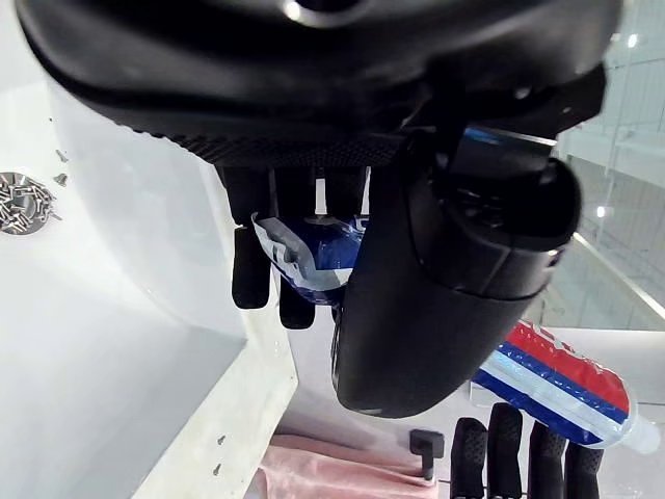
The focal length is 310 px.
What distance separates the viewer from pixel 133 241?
1.292 feet

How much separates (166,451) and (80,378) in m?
0.12

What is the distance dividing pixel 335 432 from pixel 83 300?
484 mm

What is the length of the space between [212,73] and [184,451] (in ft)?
1.24

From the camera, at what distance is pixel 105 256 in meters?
0.39

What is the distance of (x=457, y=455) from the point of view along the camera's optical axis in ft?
0.59

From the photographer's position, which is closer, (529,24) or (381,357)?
(529,24)

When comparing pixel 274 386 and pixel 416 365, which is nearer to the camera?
pixel 416 365

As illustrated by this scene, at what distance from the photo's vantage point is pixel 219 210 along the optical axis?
0.39 metres

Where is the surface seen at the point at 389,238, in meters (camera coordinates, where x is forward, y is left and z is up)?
(0.061, -0.008, 0.005)

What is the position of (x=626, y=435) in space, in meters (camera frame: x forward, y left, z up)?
(0.116, -0.105, -0.063)

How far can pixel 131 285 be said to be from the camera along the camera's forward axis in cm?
40.4

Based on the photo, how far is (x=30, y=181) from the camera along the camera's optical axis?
32.2cm

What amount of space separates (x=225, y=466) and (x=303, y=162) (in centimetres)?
42.4

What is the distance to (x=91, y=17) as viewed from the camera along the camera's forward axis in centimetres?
4.0

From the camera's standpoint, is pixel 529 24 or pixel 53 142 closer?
pixel 529 24

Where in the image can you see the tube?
[561, 384]

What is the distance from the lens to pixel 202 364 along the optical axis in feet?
1.29
